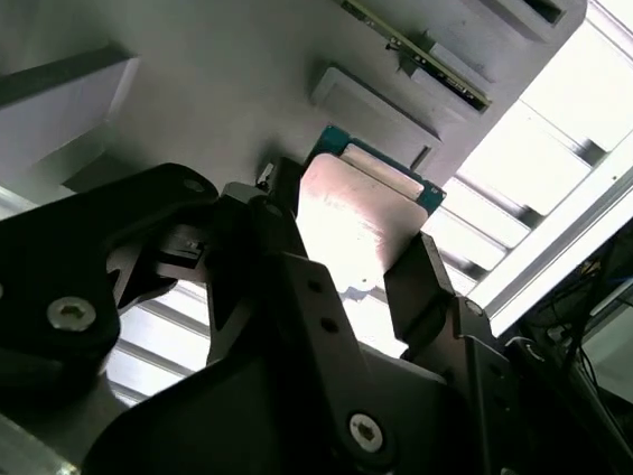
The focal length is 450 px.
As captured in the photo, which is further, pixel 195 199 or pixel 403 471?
pixel 195 199

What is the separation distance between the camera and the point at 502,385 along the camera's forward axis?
0.09 meters

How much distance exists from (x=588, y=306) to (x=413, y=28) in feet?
3.42

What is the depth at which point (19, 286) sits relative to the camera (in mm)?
66

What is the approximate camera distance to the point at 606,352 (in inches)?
46.85

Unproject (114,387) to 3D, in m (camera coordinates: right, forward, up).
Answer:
(-0.134, 0.293, -0.100)

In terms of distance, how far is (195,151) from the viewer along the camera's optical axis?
203mm

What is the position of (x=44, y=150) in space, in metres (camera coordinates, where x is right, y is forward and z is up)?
(-0.092, 0.149, 0.029)

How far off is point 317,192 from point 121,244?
0.227 ft

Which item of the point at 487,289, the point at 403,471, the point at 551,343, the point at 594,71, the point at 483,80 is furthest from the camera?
the point at 551,343

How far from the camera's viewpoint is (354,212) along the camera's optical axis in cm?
14.6

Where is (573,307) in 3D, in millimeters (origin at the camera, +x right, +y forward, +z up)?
(705, 1202, -193)

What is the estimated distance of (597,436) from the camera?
89mm

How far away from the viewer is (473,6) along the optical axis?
17.0cm

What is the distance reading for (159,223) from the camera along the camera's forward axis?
0.10 metres

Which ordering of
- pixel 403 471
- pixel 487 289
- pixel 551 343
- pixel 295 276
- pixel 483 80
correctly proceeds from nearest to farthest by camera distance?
1. pixel 403 471
2. pixel 295 276
3. pixel 483 80
4. pixel 487 289
5. pixel 551 343

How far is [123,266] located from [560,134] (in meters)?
0.19

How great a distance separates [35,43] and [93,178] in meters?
0.06

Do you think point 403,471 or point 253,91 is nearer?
point 403,471

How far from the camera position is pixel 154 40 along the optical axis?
180mm

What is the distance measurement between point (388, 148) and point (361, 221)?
2.05 inches

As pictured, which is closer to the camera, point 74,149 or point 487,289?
point 74,149
